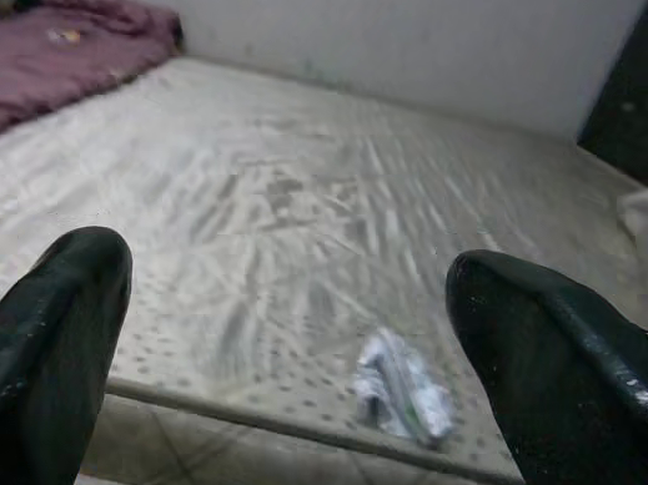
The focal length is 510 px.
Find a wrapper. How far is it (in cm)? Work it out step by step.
Pixel: (401, 387)
Opposite edges: (389, 433), (420, 355)
Size in the image = √((420 - 389)² + (433 - 355)²) = 84 px
Actual size ≈ 6.2 cm
Distance = focal length × actual size / size in the image = 510 × 6.2 / 84 = 37.6 cm
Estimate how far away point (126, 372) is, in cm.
37.4
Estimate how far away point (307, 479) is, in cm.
34.7
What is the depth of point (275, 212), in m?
0.659
